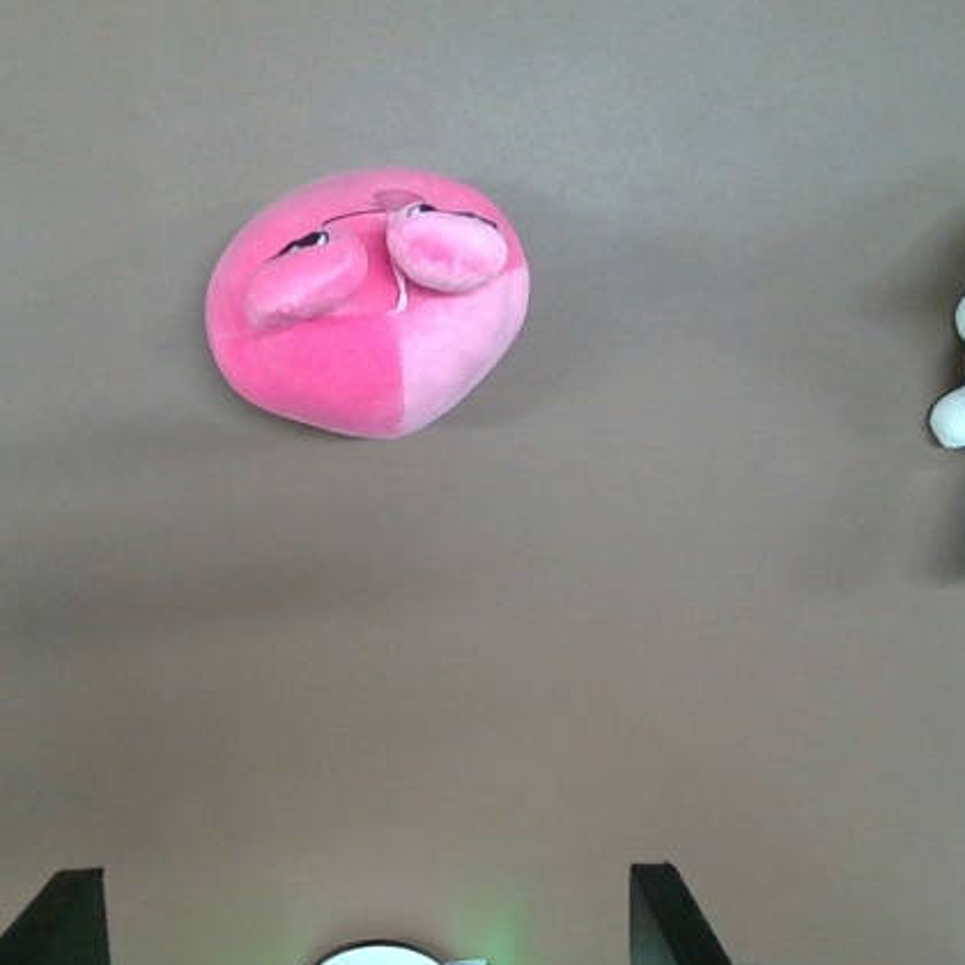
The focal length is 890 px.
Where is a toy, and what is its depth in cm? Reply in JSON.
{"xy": [368, 297], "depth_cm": 43.9}
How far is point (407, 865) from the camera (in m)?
0.729
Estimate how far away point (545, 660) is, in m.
0.675
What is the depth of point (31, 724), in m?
0.679
